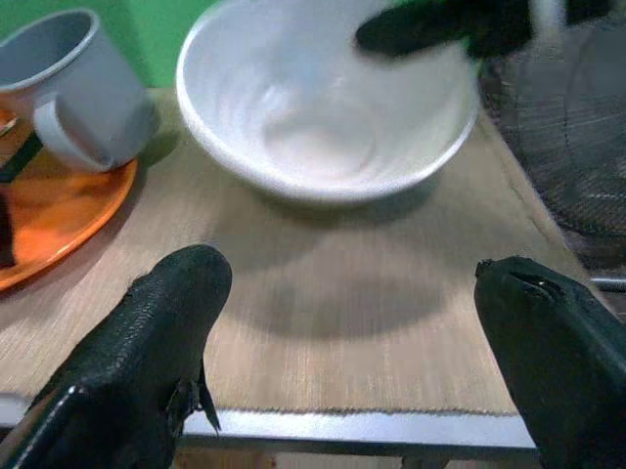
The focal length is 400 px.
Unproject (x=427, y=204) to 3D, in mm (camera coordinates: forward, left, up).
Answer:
(268, -75, 19)

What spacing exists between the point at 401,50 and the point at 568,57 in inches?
16.86

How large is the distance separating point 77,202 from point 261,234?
0.127 metres

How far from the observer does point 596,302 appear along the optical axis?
0.232 feet

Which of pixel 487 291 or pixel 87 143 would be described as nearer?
pixel 487 291

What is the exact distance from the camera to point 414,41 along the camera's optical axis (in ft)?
0.608

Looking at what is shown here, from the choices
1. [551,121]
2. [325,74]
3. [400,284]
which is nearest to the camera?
[400,284]

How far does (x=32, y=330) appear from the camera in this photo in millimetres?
206

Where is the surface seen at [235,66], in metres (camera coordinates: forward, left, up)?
(0.275, 0.056, 0.115)

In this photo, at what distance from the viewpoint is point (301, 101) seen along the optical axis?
0.306 meters

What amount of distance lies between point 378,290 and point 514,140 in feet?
1.611

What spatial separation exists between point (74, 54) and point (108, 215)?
9.3cm

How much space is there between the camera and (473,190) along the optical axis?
27.8 cm

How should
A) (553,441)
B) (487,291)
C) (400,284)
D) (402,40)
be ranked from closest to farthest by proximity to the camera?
(553,441)
(487,291)
(402,40)
(400,284)

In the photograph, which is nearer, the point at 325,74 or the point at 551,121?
the point at 325,74

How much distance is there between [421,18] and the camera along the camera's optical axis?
0.587 feet

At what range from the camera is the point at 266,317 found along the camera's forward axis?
21.0 centimetres

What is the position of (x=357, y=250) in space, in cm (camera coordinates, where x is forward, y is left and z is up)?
(24.0, -2.5, -1.0)

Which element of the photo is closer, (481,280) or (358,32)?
(481,280)

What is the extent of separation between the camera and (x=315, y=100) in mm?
307

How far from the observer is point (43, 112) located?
0.223 meters

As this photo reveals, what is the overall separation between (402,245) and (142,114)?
19.8 cm
